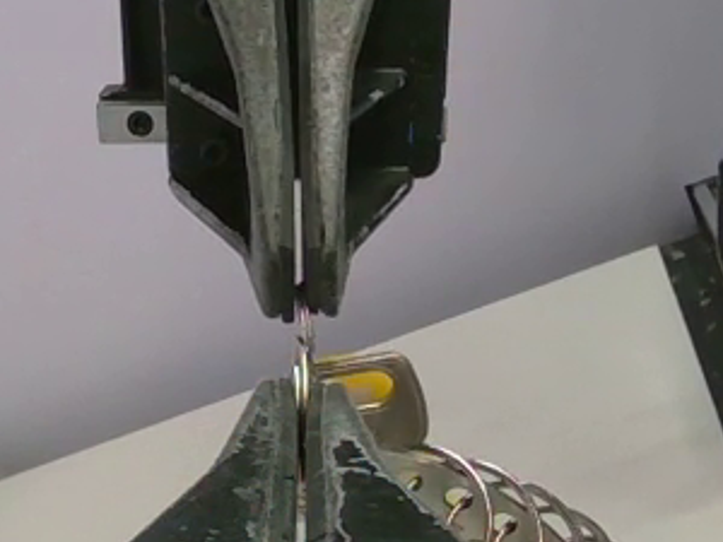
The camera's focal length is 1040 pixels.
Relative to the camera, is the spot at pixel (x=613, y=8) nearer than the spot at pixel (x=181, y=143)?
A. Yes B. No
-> B.
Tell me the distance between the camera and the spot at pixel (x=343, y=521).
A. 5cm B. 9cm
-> B.
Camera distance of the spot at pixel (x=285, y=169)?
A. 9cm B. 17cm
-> B.
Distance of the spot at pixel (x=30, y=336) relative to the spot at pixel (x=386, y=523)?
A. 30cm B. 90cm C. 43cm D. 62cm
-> B.
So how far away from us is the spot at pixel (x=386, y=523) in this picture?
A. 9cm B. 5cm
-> A.
